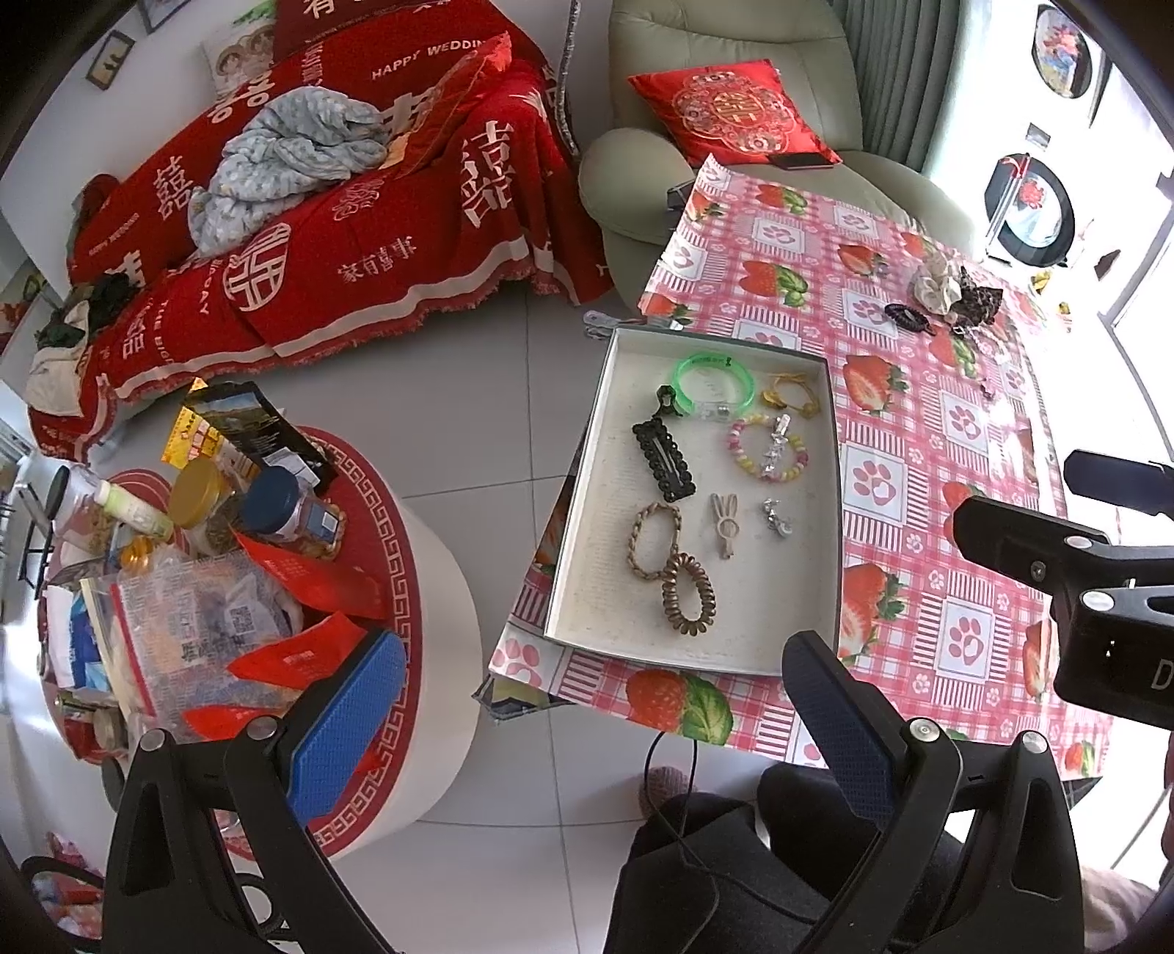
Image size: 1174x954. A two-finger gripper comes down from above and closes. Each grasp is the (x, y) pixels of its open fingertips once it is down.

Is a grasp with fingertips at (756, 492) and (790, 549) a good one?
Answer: Yes

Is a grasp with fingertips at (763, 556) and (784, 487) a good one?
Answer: No

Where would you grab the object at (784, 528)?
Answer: [[759, 494], [790, 546]]

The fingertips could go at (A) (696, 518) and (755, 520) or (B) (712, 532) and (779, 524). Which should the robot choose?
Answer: A

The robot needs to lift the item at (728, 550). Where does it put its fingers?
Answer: [[700, 527], [751, 526]]

